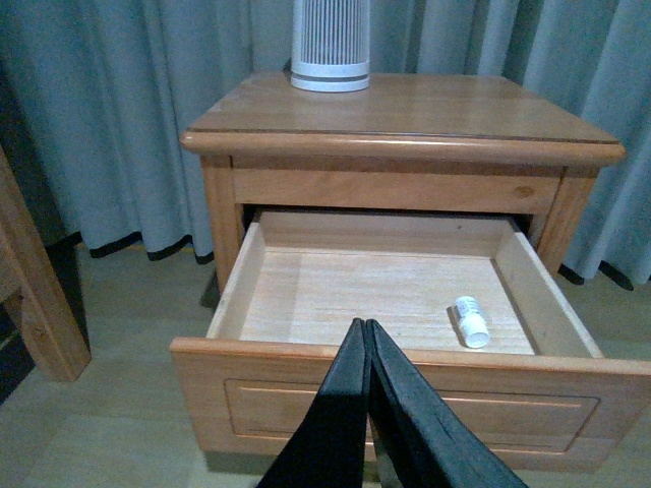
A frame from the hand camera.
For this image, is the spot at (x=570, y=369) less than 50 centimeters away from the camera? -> Yep.
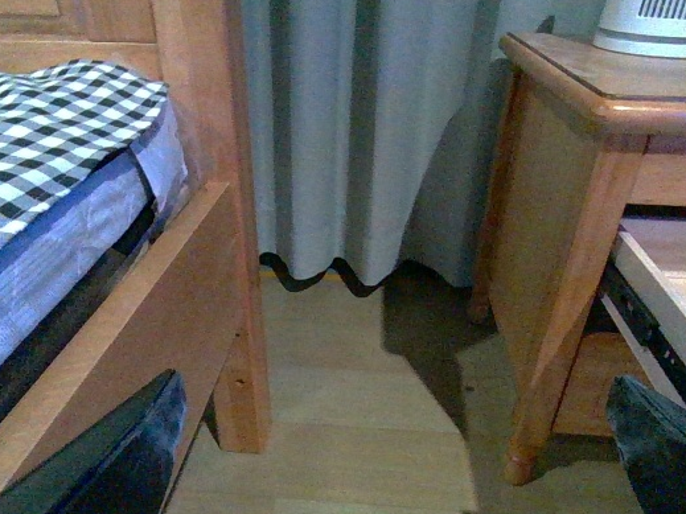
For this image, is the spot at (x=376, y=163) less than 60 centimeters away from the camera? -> Nope.
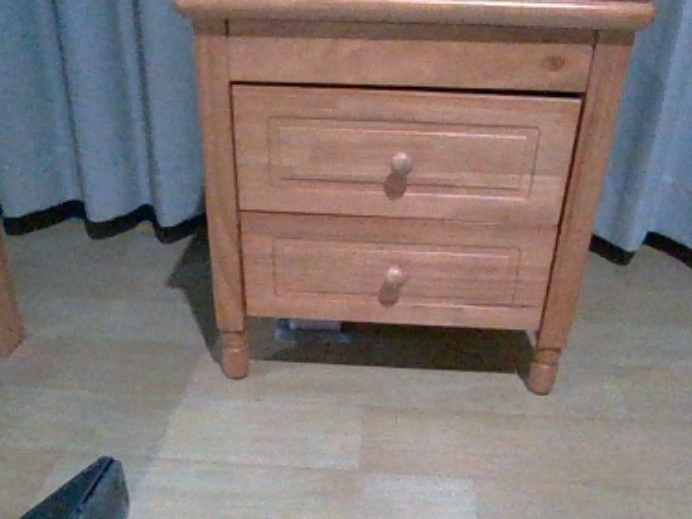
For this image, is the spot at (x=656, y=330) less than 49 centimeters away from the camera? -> Nope.
